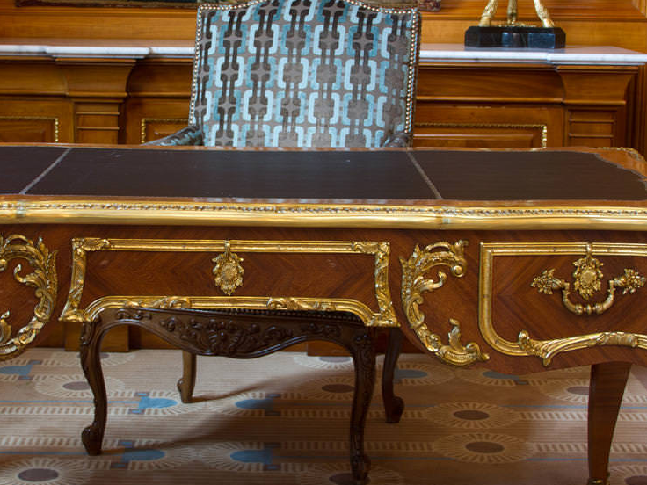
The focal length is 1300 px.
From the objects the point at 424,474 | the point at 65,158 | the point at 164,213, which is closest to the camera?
the point at 164,213

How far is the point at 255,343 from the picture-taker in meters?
2.85

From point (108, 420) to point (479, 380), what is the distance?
1128 millimetres

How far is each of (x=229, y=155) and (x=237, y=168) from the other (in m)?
0.19

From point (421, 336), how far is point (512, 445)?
124 cm

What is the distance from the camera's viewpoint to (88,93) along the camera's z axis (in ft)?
13.5

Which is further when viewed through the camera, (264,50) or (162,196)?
(264,50)

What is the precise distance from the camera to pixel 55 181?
7.65ft

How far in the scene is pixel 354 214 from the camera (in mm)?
2139

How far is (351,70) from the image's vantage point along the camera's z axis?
3.40 meters

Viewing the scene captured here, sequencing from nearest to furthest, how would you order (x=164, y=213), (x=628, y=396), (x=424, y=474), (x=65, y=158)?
(x=164, y=213), (x=65, y=158), (x=424, y=474), (x=628, y=396)

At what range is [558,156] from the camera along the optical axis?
2.77m

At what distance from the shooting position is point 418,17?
3.43m

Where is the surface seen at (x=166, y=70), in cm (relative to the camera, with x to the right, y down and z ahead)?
(-51, -56, 418)

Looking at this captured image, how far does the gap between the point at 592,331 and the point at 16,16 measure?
9.71 ft

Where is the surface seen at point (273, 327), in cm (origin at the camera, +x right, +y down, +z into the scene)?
(-11, 19, 286)

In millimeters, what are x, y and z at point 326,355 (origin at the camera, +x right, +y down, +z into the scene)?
(9, 357, 4116)

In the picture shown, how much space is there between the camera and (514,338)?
7.19 feet

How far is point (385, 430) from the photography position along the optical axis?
3.41 meters

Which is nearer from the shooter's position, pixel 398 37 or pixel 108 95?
pixel 398 37

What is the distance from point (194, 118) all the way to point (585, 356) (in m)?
1.57

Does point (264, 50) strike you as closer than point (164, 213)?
No

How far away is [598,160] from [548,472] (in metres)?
0.84
